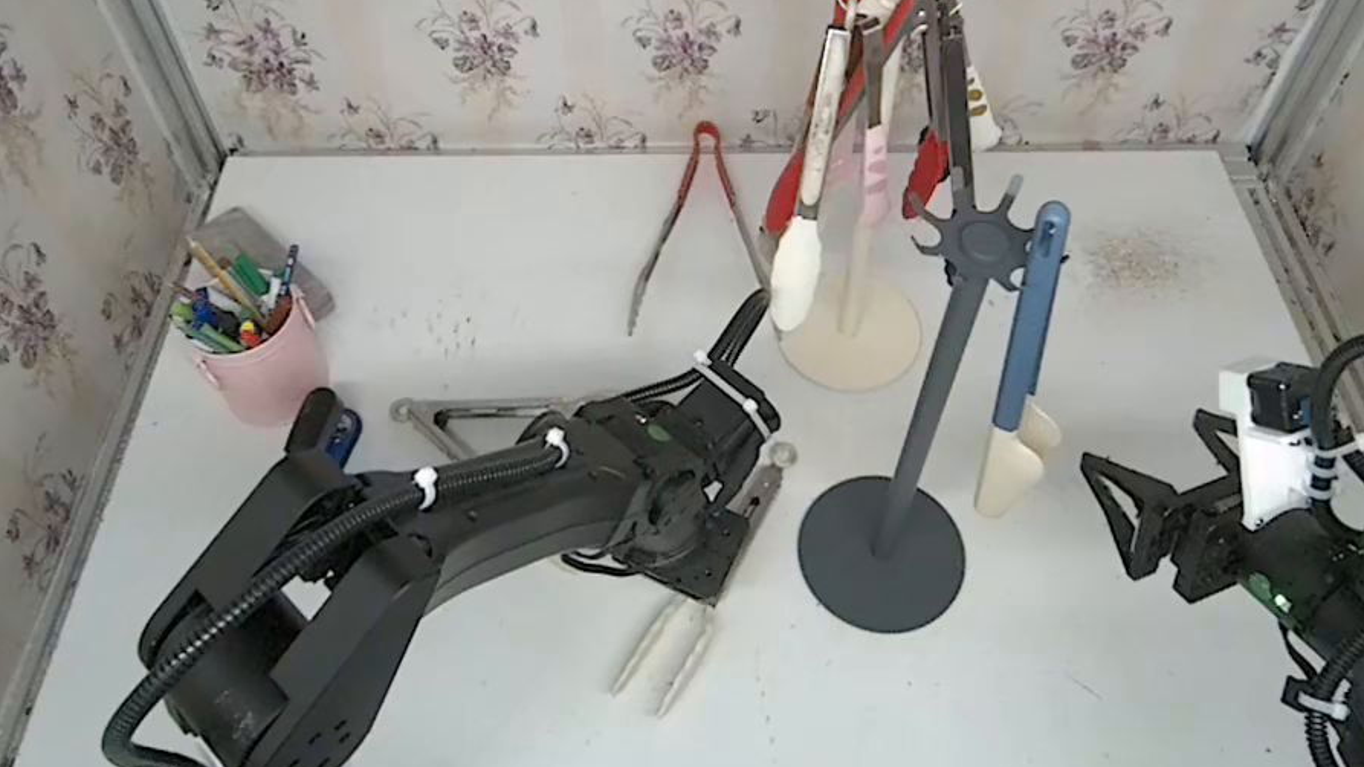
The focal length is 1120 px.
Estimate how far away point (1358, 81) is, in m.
1.15
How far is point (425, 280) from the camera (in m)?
1.14
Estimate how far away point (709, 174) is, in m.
1.21
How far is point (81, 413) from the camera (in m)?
1.03
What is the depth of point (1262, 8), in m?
1.15
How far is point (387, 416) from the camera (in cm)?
102.1
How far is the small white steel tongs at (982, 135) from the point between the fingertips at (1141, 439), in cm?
26.7
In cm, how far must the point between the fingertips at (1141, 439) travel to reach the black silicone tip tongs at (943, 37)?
30.0
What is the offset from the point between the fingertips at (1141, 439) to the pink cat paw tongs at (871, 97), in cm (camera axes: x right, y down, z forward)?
-17.1, -23.0, 4.2
